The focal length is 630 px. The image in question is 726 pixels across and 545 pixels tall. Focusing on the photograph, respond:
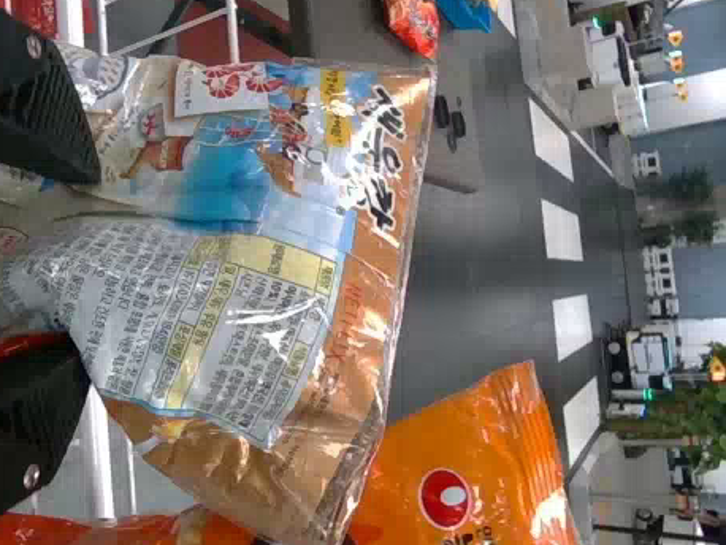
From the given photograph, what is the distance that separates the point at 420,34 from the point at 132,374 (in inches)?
43.15

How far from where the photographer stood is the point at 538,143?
579.0 cm

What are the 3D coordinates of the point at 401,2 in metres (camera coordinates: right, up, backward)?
(0.065, 0.461, -1.058)

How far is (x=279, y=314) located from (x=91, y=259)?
0.052 m

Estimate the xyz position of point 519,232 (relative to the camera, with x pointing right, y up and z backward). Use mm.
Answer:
(1205, 317, -4963)

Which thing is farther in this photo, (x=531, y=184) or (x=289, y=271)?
(x=531, y=184)

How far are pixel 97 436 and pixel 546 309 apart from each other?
17.663 ft

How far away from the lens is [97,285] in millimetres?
155

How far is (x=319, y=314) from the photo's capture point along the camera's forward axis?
16.5cm

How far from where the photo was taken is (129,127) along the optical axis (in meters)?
0.183

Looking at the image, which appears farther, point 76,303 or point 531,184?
point 531,184

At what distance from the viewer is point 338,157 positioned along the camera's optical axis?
181 millimetres

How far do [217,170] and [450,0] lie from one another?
4.095ft

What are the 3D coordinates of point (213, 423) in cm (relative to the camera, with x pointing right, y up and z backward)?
(-3.8, -3.8, -15.5)

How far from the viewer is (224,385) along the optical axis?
155mm

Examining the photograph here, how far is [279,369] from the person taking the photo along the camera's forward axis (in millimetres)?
158

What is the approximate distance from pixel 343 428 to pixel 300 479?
0.66 inches

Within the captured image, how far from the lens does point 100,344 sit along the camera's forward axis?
15.1cm

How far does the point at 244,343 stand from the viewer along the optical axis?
157 millimetres

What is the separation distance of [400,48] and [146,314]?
107.0 cm

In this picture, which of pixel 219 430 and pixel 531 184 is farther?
pixel 531 184
